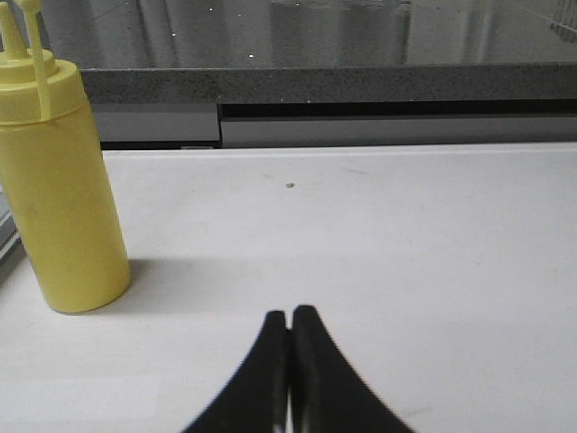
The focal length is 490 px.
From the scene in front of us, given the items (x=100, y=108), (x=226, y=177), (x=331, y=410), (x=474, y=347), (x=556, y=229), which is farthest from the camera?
(x=100, y=108)

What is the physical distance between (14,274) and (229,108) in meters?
0.295

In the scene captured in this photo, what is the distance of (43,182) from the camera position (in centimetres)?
29.0

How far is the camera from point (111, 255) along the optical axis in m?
0.340

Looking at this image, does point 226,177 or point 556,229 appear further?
point 226,177

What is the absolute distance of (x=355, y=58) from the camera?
1.809 feet

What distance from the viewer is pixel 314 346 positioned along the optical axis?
0.093m

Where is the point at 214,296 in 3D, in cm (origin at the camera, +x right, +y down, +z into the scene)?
(-5.4, 5.9, 36.4)

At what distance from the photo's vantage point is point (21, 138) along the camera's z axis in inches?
10.82

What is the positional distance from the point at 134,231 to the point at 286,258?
0.467 ft

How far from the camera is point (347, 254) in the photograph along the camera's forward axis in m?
0.405

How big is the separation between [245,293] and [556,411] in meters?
0.208

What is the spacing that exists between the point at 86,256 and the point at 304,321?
0.850ft

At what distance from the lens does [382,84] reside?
531 mm

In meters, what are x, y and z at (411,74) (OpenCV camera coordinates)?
(0.131, -0.151, 0.525)

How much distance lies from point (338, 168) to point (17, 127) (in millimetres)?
330

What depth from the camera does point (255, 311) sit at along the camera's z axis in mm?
350

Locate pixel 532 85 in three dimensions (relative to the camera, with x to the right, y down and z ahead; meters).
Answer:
(0.261, -0.140, 0.530)

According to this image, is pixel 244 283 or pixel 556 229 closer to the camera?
pixel 244 283

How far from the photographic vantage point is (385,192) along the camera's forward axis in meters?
0.487

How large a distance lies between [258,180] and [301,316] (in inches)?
16.14

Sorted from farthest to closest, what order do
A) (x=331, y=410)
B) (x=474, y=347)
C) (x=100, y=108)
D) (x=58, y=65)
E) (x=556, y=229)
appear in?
1. (x=100, y=108)
2. (x=556, y=229)
3. (x=474, y=347)
4. (x=58, y=65)
5. (x=331, y=410)

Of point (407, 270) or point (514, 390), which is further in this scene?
point (407, 270)
